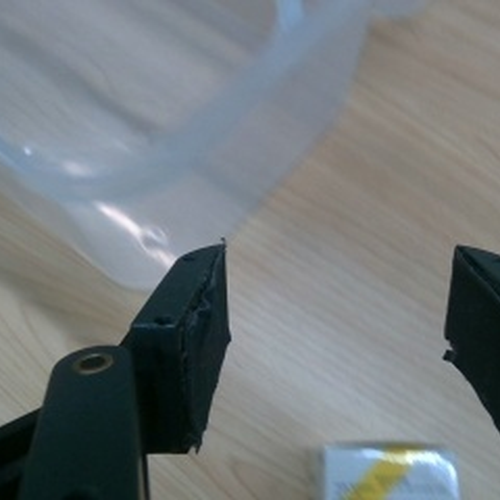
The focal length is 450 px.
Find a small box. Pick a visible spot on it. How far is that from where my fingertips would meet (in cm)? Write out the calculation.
Where the fingertips would meet: pixel (335, 276), depth ≈ 11.2 cm
Small box: pixel (382, 471), depth ≈ 14.7 cm
Forward = object depth - fingertip depth = 14.7 - 11.2 = 3.5 cm
Right of the fingertips ≈ 1.8 cm
Down from the fingertips ≈ 6.6 cm
Total distance = sqrt(forward^2 + right^2 + down^2) = sqrt(3.5^2 + 1.8^2 + 6.6^2) = 7.7 cm
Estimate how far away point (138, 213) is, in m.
0.227
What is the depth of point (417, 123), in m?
0.274
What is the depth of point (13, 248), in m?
0.213
